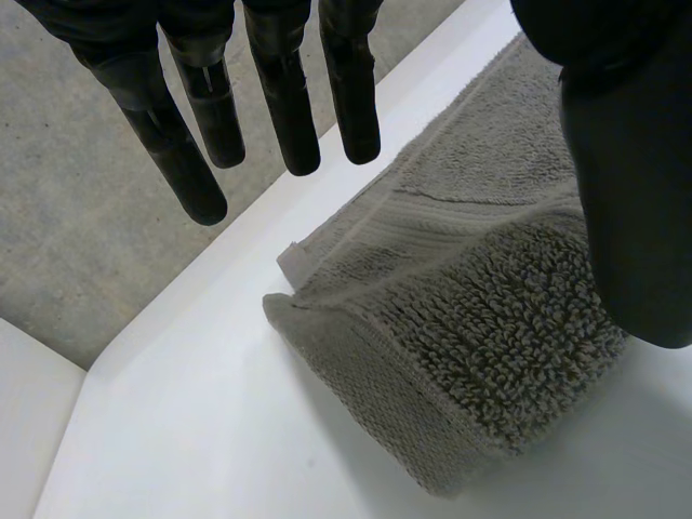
In camera coordinates, the spot at pixel x=240, y=418 has a depth of 24 centimetres.
The photo places the spot at pixel x=282, y=197 at a depth of 49 centimetres.
The distance between the lens and the spot at pixel x=146, y=265 is 54 centimetres.
Between the spot at pixel x=307, y=483 and the spot at pixel x=296, y=186, the lens is nearest to the spot at pixel x=307, y=483.
From the look of it, the spot at pixel x=31, y=294 is 50 centimetres from the camera.
